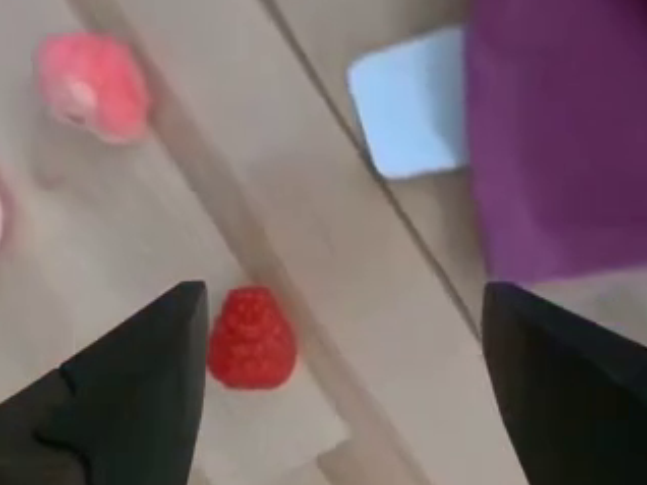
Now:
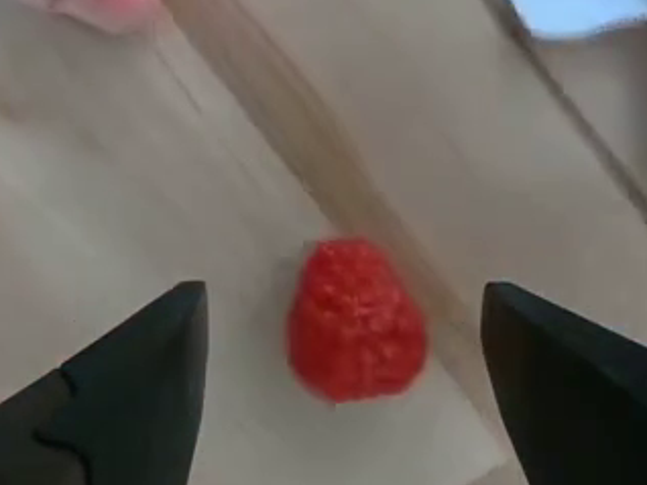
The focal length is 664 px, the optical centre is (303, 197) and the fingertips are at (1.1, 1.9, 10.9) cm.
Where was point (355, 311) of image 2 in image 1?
[250, 334]
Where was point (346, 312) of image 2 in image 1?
[245, 334]
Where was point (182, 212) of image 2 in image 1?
[151, 258]
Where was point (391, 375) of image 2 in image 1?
[269, 377]
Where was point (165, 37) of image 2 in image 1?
[149, 146]
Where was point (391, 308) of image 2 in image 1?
[274, 333]
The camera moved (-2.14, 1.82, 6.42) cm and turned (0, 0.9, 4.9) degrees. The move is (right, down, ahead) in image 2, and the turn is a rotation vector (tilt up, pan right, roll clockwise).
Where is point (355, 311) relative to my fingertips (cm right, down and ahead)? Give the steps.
In image 1: (250, 334)
Lens distortion: small
With the camera's turn undone = (250, 334) rotated by (0, -0.9, -4.9) degrees = (251, 339)
Parallax in x = 251 − 355 = -104 px
Pixels from centre = 251 − 303 = -52 px
Depth = (focal length × move right − pixels from centre × move ahead) / parallax = (664 × (-2.14) − (-52) × 6.42) / (-104) = (-1420.96 − (-333.84)) / (-104) = -1087.12 / (-104) = 10.5 cm
Right of the camera = (x − centre x) × depth / focal length = (355 − 303) × 10.5 / 664 = 0.8 cm
Down from the camera = (y − centre y) × depth / focal length = (311 − 197) × 10.5 / 664 = 1.8 cm
Offset = (right, down, depth) − fingertips = (0.8, 1.8, 10.5) − (1.1, 1.9, 10.9) = (-0.3, -0.1, -0.4) cm
Between the fingers? yes
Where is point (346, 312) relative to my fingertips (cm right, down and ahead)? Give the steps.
In image 1: (245, 334)
Lens distortion: small
With the camera's turn undone = (245, 334) rotated by (0, -0.9, -4.9) degrees = (246, 339)
Parallax in x = 246 − 346 = -100 px
Pixels from centre = 246 − 303 = -57 px
Depth = (focal length × move right − pixels from centre × move ahead) / parallax = (664 × (-2.14) − (-57) × 6.42) / (-100) = (-1420.96 − (-365.94)) / (-100) = -1055.02 / (-100) = 10.6 cm
Right of the camera = (x − centre x) × depth / focal length = (346 − 303) × 10.6 / 664 = 0.7 cm
Down from the camera = (y − centre y) × depth / focal length = (312 − 197) × 10.6 / 664 = 1.8 cm
Offset = (right, down, depth) − fingertips = (0.7, 1.8, 10.6) − (1.1, 1.9, 10.9) = (-0.4, -0.1, -0.3) cm
Between the fingers? yes
